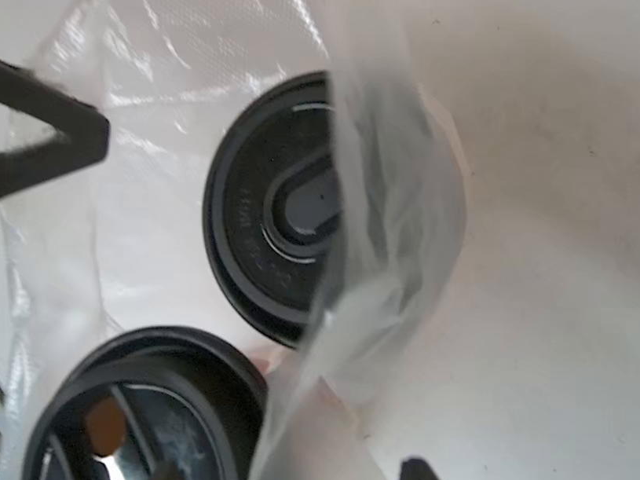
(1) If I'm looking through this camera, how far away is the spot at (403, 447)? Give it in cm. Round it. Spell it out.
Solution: thirty-two centimetres
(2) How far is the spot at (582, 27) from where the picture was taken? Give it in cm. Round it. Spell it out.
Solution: thirty-four centimetres
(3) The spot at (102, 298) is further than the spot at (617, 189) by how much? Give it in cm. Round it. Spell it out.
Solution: five centimetres
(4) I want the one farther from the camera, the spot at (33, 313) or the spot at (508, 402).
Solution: the spot at (33, 313)
